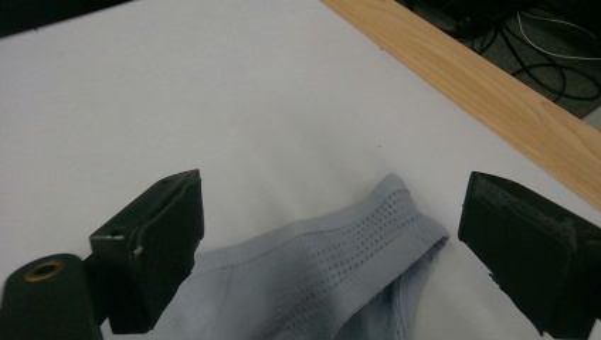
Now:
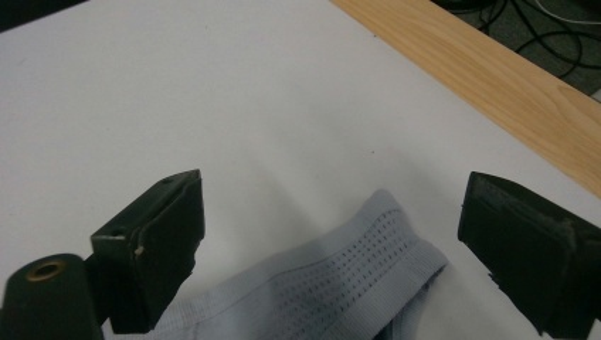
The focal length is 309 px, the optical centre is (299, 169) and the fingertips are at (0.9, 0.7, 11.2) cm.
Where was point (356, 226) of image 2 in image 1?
[369, 202]
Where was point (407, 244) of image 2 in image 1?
[413, 217]
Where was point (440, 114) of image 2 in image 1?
[439, 117]
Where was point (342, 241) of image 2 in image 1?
[356, 214]
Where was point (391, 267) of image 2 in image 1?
[400, 234]
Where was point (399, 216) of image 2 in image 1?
[406, 195]
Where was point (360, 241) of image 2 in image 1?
[373, 214]
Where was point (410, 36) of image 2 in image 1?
[412, 52]
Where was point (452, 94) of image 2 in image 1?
[450, 101]
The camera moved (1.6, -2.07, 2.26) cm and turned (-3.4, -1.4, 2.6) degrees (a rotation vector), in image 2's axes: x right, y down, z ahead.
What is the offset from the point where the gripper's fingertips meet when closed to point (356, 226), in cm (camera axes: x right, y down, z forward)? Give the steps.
In image 1: (369, 202)
Lens distortion: small
Without the rotation = (369, 202) rotated by (3.4, 1.4, -2.6) degrees = (378, 180)
Shift in y = 180 - 226 = -46 px
Pixels from centre = 180 - 169 = 11 px
Depth = (focal length · move down - pixels from centre · move ahead) / shift = (309 · (-2.07) - 11 · 2.26) / (-46) = (-639.63 - 24.86) / (-46) = -664.49 / (-46) = 14.4 cm
Right of the camera = (x - centre x) · depth / focal length = (356 - 299) · 14.4 / 309 = 2.7 cm
Down from the camera = (y - centre y) · depth / focal length = (226 - 169) · 14.4 / 309 = 2.7 cm
From the fingertips = (right, down, depth) - fingertips = (2.7, 2.7, 14.4) - (0.9, 0.7, 11.2) = (1.8, 2.0, 3.2) cm
Is that point where the fingertips would close? no
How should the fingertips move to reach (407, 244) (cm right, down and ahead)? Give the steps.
In image 1: (413, 217)
Lens distortion: small
Without the rotation = (413, 217) rotated by (3.4, 1.4, -2.6) degrees = (422, 193)
Shift in y = 193 - 244 = -51 px
Pixels from centre = 193 - 169 = 24 px
Depth = (focal length · move down - pixels from centre · move ahead) / shift = (309 · (-2.07) - 24 · 2.26) / (-51) = (-639.63 - 54.24) / (-51) = -693.87 / (-51) = 13.6 cm
Right of the camera = (x - centre x) · depth / focal length = (407 - 299) · 13.6 / 309 = 4.8 cm
Down from the camera = (y - centre y) · depth / focal length = (244 - 169) · 13.6 / 309 = 3.3 cm
From the fingertips = (right, down, depth) - fingertips = (4.8, 3.3, 13.6) - (0.9, 0.7, 11.2) = (3.9, 2.6, 2.4) cm
Is that point where the fingertips would close? no
